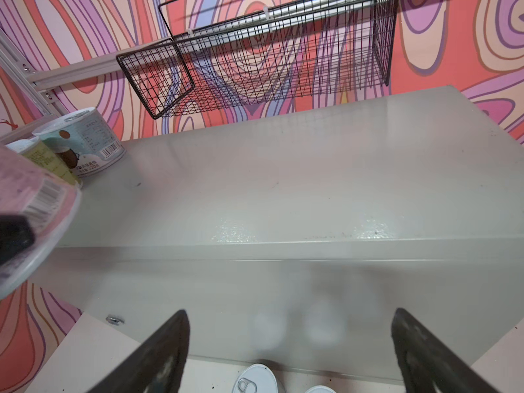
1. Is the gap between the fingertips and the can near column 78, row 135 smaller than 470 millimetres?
yep
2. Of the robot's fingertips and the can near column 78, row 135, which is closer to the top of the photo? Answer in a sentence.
The can near column 78, row 135 is nearer the top of the photo than the robot's fingertips.
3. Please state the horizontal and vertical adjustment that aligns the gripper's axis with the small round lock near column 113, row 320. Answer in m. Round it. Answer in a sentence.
The in-plane displacement from the gripper axis to the small round lock near column 113, row 320 amounts to 0.26 metres left and 0.23 metres down.
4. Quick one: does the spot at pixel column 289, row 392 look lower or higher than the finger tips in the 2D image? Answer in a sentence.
The spot at pixel column 289, row 392 is lower in the 2D image.
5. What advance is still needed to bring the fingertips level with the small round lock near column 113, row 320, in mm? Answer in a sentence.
The fingertips would draw even with the small round lock near column 113, row 320 after a forward move of 164 millimetres.
